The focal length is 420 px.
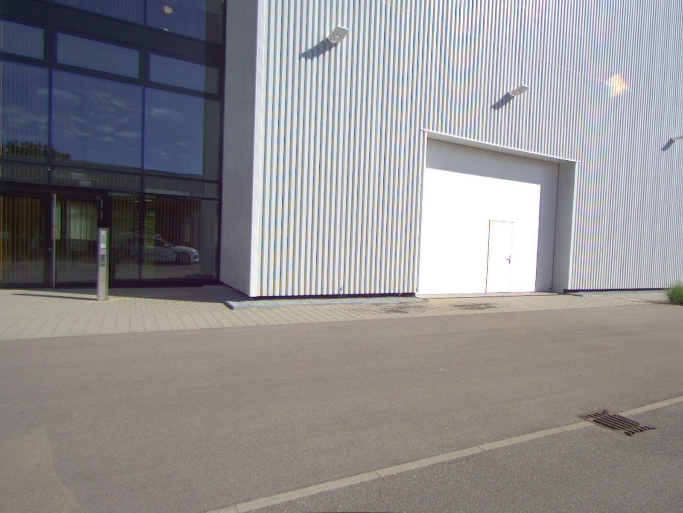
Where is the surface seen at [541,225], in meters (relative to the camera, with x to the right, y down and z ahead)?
(7.08, -1.03, 14.59)

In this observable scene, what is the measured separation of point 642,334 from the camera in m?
7.95

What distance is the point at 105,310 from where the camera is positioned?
26.1 ft

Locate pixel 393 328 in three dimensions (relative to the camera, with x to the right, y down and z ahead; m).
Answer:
(0.93, 1.24, 7.42)

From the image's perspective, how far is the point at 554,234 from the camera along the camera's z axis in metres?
14.7

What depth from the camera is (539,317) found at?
9.05 metres

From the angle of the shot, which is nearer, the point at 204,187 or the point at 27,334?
the point at 27,334

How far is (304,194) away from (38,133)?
691 cm

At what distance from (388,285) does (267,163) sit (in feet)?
14.0

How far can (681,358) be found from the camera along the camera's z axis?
6361 mm

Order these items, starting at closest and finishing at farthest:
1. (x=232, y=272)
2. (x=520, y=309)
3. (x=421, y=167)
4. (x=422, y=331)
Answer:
(x=422, y=331) < (x=520, y=309) < (x=232, y=272) < (x=421, y=167)

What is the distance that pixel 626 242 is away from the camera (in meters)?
15.8

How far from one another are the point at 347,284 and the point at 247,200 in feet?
10.2

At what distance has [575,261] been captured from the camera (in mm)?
14475

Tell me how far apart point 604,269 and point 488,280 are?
525 cm

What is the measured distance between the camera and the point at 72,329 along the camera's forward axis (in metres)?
6.36

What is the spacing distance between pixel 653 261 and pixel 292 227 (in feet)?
51.2

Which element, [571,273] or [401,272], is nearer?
[401,272]

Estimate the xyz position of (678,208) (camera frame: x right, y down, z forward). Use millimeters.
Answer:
(14348, -1954, 17421)

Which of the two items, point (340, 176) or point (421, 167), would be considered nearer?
point (340, 176)

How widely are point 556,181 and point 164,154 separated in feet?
42.2

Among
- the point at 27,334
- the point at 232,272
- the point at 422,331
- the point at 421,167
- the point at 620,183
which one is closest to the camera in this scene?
the point at 27,334

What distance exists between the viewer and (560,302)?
11.6 m
